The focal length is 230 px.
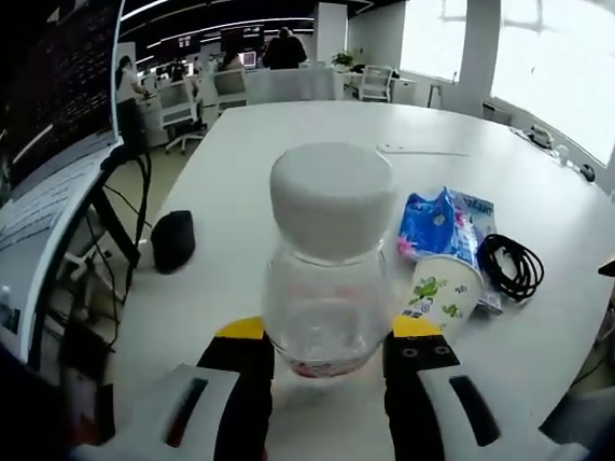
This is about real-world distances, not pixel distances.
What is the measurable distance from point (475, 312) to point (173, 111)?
10.011 ft

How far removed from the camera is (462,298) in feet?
0.46

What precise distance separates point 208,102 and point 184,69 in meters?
0.96

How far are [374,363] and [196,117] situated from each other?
290.4cm

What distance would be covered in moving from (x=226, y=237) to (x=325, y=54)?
226.49 inches

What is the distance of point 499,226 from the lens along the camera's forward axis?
0.917 feet

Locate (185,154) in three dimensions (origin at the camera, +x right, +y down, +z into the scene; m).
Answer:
(-1.505, -0.891, 2.381)

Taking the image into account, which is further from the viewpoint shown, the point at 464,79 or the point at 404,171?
the point at 464,79

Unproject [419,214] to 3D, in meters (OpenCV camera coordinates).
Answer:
(0.147, -0.019, 0.273)

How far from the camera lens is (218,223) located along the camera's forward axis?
301 mm

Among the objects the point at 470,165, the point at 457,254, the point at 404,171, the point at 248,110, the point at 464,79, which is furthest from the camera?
the point at 464,79

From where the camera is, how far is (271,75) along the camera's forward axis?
88.4 centimetres

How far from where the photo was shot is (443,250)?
212 millimetres

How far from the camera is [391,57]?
346.1 cm

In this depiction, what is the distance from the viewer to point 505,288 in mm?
181

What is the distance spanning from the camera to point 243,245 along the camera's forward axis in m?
0.27

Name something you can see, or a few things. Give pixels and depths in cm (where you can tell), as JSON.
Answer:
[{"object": "paper cup", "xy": [446, 293], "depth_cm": 14.5}, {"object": "white table", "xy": [301, 134], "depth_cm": 55.4}, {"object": "coiled black cable", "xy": [512, 267]}, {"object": "crinkled blue packet", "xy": [443, 222], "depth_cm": 24.3}, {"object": "dark pouch", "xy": [172, 240], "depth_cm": 24.4}]

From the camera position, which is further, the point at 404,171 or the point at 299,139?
the point at 299,139
